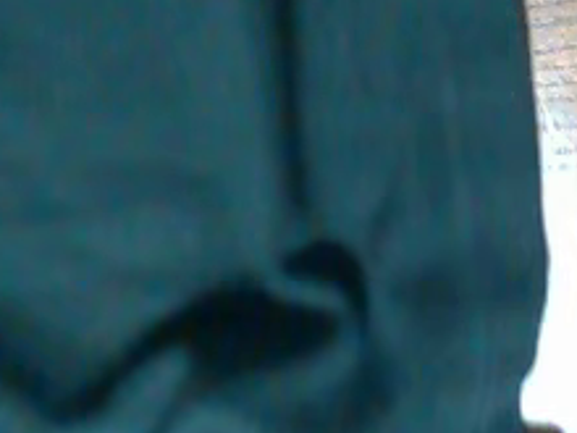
Question: Give me the range from the camera to pixel <69, 245>.
Answer: I'd say 227 mm.

Question: Camera distance of pixel <150, 431>?
Answer: 240 mm, roughly.

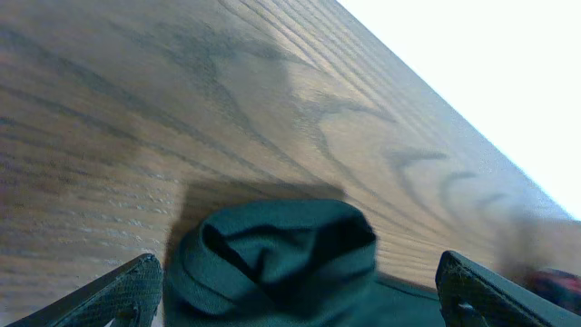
Question: Give me the range from the camera to pixel <291, 149>.
Answer: I'd say 198 mm.

Question: Camera distance of pixel <82, 241>?
Answer: 126 mm, roughly.

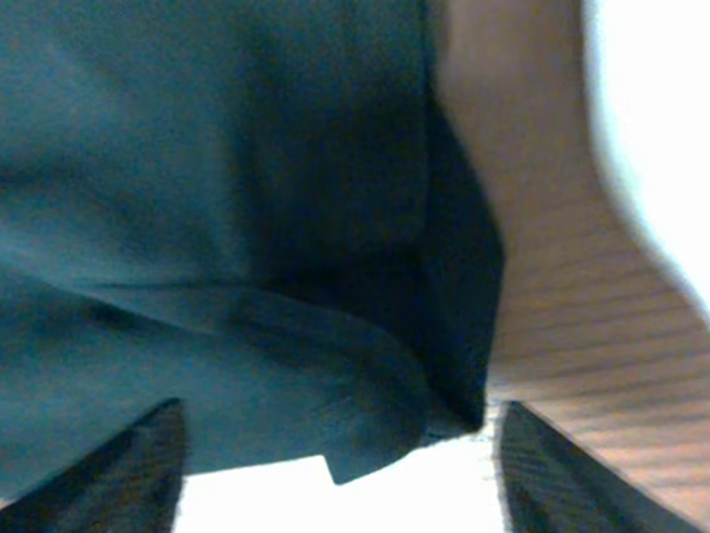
Question: Give me the range from the camera to pixel <536, 176>.
Answer: I'd say 123 mm.

Question: Camera distance of pixel <80, 145>?
Answer: 137 mm, roughly.

